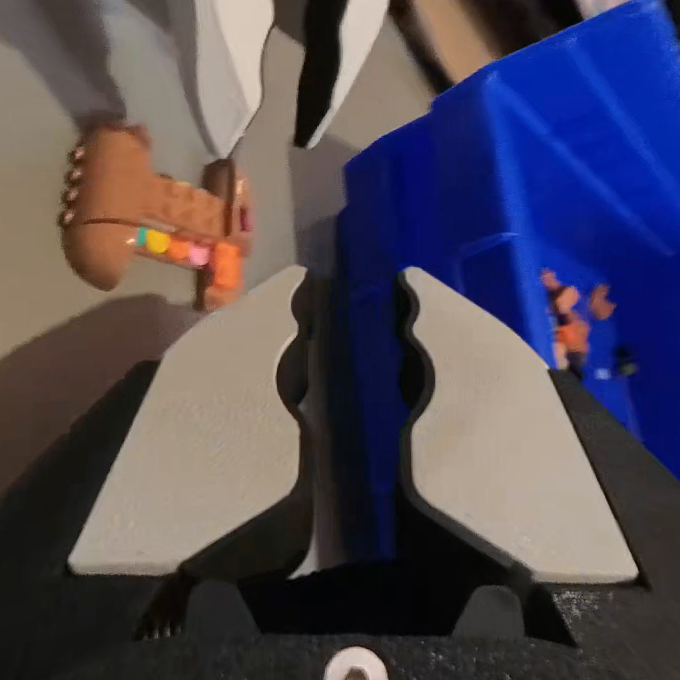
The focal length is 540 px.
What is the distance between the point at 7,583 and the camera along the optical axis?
6.4cm

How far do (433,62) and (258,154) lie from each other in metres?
0.184

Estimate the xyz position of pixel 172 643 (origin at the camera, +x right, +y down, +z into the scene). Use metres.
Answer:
(-0.016, 0.029, 0.055)

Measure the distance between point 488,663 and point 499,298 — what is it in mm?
131

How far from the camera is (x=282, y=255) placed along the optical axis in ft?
0.775

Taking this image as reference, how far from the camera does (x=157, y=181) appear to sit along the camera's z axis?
18.2cm

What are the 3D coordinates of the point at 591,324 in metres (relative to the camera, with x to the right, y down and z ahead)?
(0.179, -0.014, 0.371)

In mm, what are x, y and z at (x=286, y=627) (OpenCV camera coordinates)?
(-17, 93, 183)

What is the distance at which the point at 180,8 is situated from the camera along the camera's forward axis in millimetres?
134

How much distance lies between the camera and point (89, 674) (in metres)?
0.053

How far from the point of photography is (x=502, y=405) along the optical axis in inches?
3.43

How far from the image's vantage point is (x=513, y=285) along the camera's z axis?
0.168 m

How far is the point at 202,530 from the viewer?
0.069m

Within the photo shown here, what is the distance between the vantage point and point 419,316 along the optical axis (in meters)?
0.107
